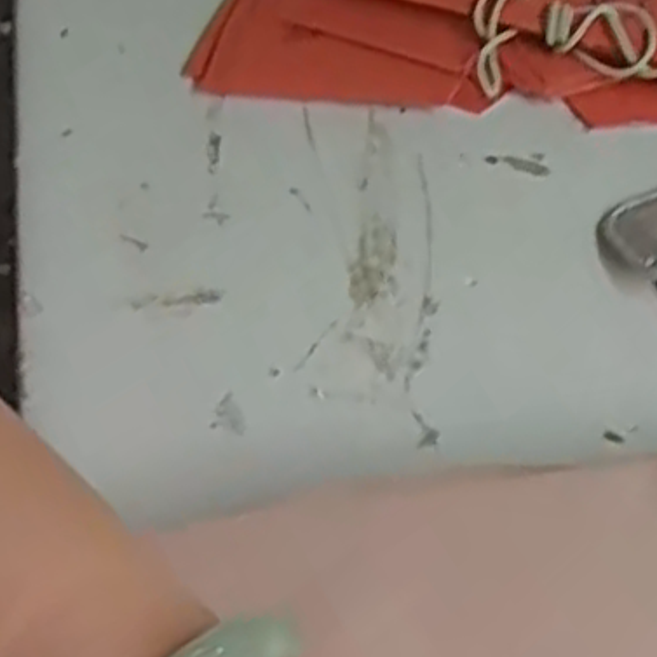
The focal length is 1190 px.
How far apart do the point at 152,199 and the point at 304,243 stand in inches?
1.85

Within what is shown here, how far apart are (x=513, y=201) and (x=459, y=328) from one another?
48 millimetres

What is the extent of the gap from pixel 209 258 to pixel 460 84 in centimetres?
9.9

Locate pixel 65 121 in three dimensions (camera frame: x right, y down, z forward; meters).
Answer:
(-0.079, -0.062, 0.361)

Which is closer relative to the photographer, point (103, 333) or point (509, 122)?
point (103, 333)

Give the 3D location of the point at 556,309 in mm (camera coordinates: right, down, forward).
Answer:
(65, -5, 337)

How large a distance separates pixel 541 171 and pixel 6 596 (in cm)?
22.7

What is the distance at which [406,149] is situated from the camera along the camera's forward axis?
366mm

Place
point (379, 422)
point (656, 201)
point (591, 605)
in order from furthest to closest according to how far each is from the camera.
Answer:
point (656, 201)
point (379, 422)
point (591, 605)

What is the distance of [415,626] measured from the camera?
253 millimetres

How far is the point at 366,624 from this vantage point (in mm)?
248

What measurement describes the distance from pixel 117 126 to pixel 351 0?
88mm

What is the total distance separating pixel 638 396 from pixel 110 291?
14.9 centimetres

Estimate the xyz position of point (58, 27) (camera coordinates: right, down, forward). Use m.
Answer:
(-0.086, -0.096, 0.382)

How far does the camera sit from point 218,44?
379 mm

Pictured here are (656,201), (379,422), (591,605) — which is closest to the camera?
(591,605)

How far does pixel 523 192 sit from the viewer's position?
0.359 metres

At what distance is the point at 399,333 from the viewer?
0.333 m

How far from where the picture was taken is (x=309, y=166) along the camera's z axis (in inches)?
14.17

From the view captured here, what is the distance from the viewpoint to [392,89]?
37.4 cm

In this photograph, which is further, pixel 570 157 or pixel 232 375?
pixel 570 157

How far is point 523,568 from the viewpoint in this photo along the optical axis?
268 mm

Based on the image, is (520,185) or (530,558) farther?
(520,185)
